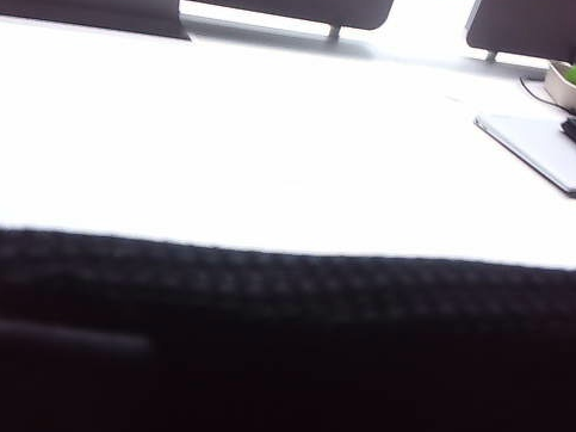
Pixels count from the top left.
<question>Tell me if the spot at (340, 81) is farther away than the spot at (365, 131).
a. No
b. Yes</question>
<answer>b.</answer>
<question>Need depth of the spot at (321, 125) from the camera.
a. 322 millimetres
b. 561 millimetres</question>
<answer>b.</answer>
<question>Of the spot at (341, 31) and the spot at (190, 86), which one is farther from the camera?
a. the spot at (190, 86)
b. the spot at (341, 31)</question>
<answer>b.</answer>
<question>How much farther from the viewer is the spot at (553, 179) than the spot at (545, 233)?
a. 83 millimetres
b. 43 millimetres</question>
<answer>a.</answer>
